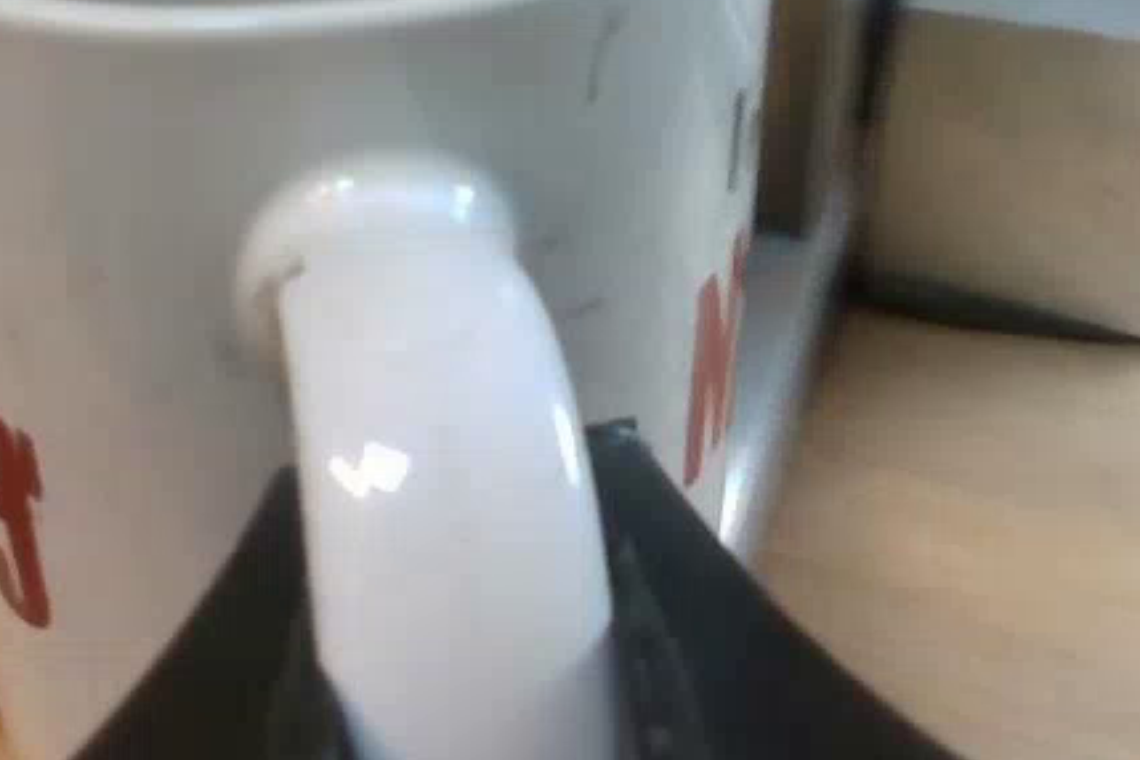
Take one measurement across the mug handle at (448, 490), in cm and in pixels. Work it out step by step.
Actual span ~ 1.6 cm
Opposite edges: (302, 523), (587, 459)
Apparent span = sqrt((587 - 302)**2 + (523 - 459)**2) = 292 px
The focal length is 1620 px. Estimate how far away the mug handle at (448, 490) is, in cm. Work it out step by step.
Distance = focal length * actual span / apparent span = 1620 * 1.6 / 292 = 8.9 cm
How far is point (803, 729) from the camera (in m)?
0.07
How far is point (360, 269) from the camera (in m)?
0.10
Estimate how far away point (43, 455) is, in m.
0.12
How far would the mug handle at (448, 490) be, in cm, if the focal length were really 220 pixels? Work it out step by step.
Distance = focal length * actual span / apparent span = 220 * 1.6 / 292 = 1.2 cm
